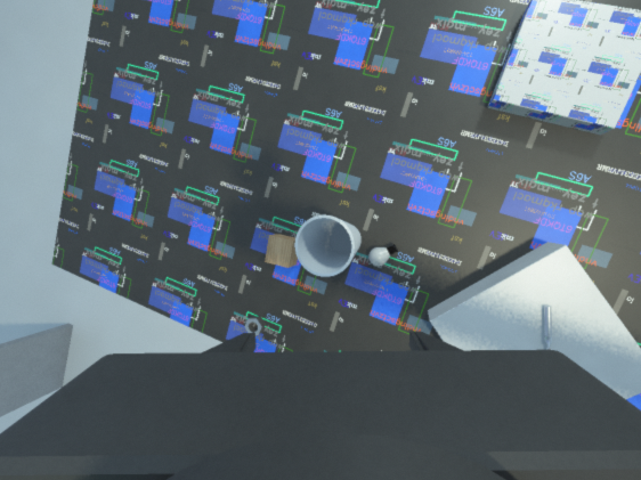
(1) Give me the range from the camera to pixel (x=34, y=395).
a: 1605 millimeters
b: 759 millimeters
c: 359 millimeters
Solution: a
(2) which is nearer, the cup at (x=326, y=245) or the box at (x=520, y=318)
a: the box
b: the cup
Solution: a
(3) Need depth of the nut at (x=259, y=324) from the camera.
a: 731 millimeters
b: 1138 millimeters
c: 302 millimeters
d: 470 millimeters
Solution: d
